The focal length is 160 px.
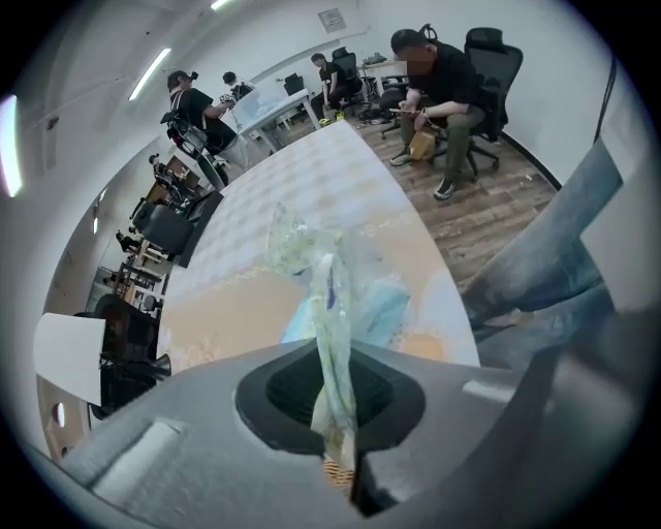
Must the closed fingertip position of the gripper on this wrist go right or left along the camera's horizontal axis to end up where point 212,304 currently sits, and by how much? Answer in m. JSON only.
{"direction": "left", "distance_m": 0.256}

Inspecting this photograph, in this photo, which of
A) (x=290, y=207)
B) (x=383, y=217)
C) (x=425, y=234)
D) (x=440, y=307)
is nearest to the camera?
(x=440, y=307)

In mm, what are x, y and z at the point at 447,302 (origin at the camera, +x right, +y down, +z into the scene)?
(125, 42, 137)

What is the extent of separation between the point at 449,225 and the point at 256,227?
45.43 inches

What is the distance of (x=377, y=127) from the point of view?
1.691 metres

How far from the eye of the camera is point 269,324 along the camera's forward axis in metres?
0.212

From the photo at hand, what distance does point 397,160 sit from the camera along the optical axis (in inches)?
48.18

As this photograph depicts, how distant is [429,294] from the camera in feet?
0.487

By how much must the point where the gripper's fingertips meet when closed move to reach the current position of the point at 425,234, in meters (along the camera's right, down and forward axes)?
(0.114, -0.089, 0.065)

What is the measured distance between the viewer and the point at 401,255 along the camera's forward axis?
0.178 meters

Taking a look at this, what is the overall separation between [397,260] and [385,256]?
0.049ft

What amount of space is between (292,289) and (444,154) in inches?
69.25

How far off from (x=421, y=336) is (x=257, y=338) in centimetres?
21.7

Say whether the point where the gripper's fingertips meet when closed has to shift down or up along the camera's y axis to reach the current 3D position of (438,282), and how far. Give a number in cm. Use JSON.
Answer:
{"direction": "up", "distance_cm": 3.1}

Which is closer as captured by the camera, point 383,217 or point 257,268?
point 383,217

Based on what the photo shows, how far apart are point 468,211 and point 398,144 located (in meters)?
1.104

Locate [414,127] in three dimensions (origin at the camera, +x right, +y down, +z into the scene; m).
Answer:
(0.634, -0.982, 0.839)

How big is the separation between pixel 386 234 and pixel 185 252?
594 millimetres

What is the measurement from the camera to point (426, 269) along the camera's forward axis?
0.525ft

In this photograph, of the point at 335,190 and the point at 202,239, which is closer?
the point at 335,190

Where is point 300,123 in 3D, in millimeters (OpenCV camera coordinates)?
(-630, -3205, 2875)

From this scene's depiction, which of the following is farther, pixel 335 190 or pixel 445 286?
pixel 335 190

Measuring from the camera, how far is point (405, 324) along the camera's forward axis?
14.7cm

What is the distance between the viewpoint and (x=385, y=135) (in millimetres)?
1541

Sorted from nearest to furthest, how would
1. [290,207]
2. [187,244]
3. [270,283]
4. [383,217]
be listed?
1. [383,217]
2. [270,283]
3. [290,207]
4. [187,244]

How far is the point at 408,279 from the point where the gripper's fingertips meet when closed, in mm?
105

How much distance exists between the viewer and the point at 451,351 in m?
0.117
